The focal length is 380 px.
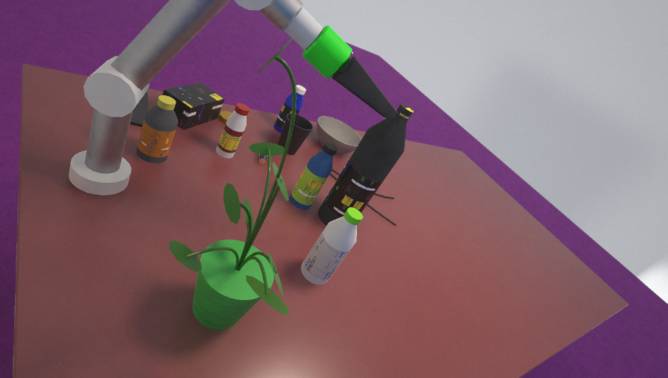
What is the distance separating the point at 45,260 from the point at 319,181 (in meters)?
0.487

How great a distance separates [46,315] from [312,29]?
0.499m

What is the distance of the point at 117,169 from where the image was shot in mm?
629

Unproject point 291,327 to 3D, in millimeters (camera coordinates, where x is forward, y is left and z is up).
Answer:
(596, 68, -220)

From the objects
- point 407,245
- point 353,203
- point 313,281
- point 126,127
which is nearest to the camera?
point 126,127

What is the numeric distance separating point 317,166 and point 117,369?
0.494 m

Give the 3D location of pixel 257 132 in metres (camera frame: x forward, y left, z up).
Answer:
(1.035, 0.212, 0.155)

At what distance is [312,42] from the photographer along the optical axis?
1.799ft

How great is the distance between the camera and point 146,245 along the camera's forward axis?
586 millimetres

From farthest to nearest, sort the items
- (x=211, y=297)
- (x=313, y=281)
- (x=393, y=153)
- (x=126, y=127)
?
(x=393, y=153) → (x=313, y=281) → (x=126, y=127) → (x=211, y=297)

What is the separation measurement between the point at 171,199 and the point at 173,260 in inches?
5.60

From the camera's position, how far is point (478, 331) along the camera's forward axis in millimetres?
819

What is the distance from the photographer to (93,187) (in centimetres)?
60.0

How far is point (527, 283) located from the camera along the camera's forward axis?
1.115 meters

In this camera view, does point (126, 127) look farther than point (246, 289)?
Yes

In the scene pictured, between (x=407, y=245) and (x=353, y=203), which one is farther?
(x=407, y=245)

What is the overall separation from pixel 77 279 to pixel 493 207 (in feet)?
4.553

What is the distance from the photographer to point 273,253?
70.4 cm

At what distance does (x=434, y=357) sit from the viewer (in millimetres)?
695

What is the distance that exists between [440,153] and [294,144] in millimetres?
917

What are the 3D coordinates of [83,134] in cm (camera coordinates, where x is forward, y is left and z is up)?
(70.8, 47.2, 10.3)

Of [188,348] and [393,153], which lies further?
[393,153]

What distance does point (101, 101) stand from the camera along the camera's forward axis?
0.528 meters
